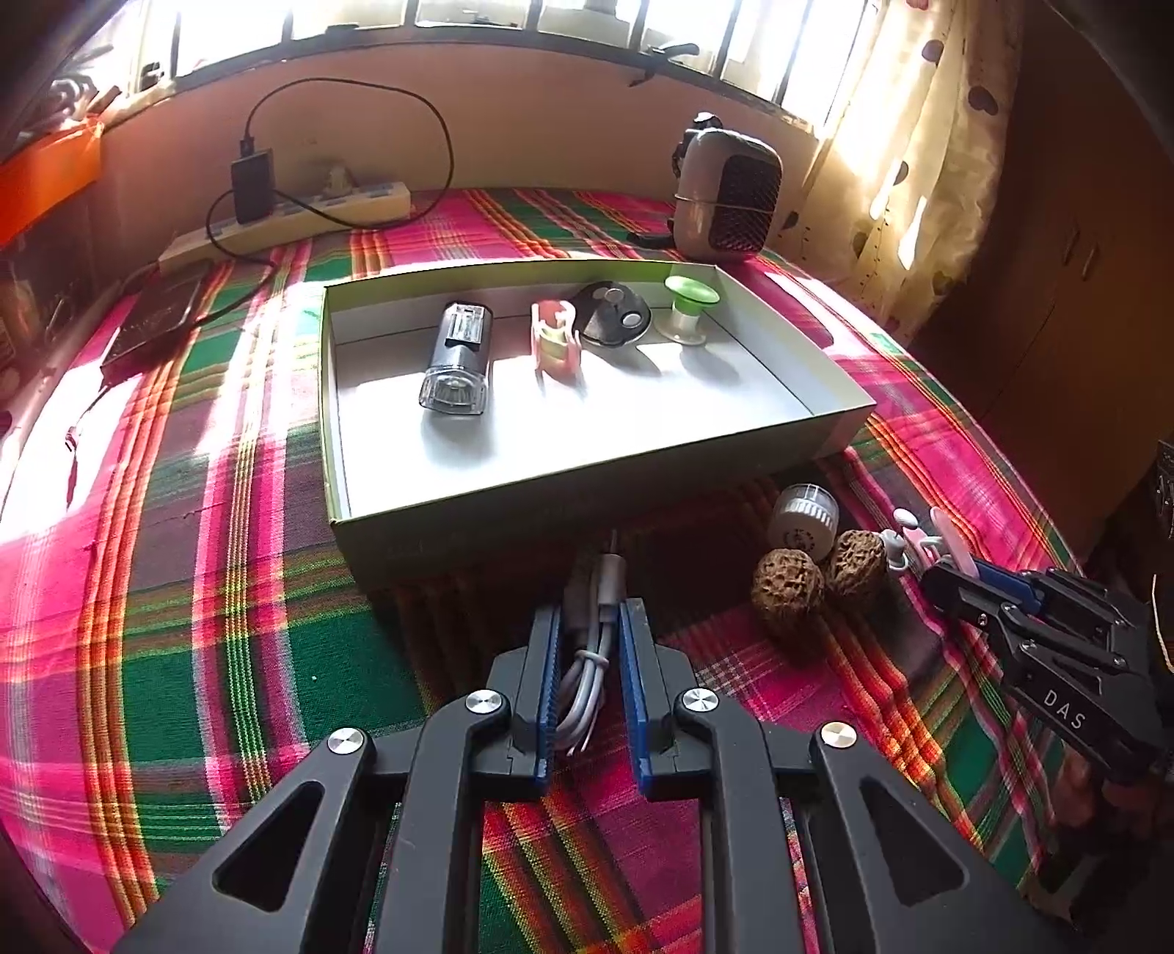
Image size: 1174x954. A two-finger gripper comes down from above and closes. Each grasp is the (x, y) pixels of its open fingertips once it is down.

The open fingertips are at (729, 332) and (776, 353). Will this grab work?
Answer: No

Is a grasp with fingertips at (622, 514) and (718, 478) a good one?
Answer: No

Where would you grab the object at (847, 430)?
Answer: [[287, 443], [382, 418]]

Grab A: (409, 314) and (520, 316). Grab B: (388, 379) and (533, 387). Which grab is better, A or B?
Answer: B

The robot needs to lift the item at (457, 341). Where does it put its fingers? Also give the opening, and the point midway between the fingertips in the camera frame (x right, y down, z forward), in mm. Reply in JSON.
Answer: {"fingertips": [[413, 362], [513, 368]], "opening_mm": 47, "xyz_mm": [-57, -62, 196]}

